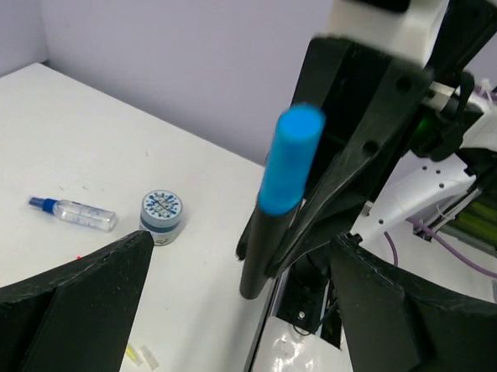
Input: Is the marker near 279,197 right of the gripper or left of it?
1) left 2) right
Output: 2)
Input: Estimate the straight-line distance from the gripper tips to the roll near 161,216.
1) 0.216 m 2) 0.379 m
Output: 2)
